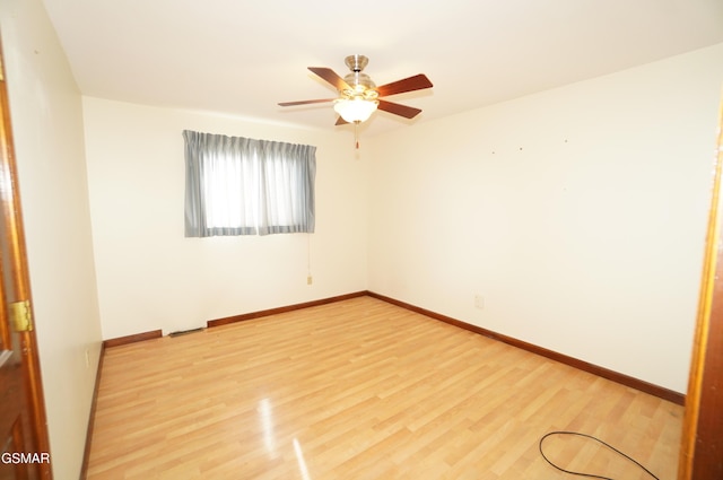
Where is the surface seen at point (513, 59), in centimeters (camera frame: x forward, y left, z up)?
(215, -108, 128)

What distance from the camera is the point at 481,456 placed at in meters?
1.70

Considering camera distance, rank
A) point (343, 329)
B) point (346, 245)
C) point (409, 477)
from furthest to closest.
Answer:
point (346, 245), point (343, 329), point (409, 477)

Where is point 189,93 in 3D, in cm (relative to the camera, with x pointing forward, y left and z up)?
(275, 157, 134)

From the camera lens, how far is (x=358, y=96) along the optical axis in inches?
76.7

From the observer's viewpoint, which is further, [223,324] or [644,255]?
[223,324]

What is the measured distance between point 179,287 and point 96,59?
7.13ft

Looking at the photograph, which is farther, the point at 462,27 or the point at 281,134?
the point at 281,134

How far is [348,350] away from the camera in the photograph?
2.97m

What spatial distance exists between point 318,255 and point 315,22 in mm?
3028

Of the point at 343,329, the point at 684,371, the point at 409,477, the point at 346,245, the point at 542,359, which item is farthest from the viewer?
the point at 346,245

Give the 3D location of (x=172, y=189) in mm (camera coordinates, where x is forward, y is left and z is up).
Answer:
(3262, 2038, 547)

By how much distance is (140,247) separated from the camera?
312cm

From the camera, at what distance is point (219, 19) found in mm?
1684

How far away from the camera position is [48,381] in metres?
1.15

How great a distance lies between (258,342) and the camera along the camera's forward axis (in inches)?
124

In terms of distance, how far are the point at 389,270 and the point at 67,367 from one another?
3553 millimetres

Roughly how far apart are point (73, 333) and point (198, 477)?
104cm

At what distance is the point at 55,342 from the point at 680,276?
11.9 ft

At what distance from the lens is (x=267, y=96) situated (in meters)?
2.86

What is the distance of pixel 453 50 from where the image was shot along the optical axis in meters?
2.02

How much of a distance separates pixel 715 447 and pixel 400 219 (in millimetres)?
3679
